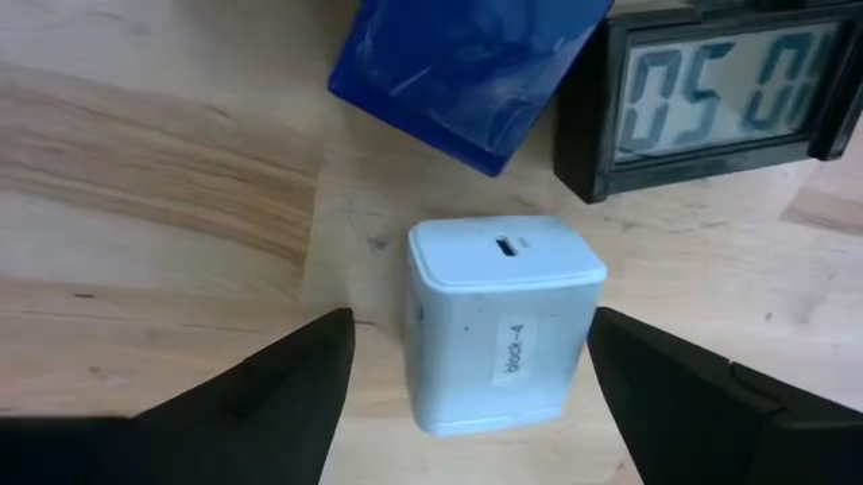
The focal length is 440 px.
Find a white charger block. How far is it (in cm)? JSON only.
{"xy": [507, 271], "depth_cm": 8.2}
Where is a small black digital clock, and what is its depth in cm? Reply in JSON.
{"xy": [711, 89], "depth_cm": 8.0}
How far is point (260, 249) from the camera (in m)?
0.092
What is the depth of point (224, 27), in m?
0.069
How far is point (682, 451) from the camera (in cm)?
7.3
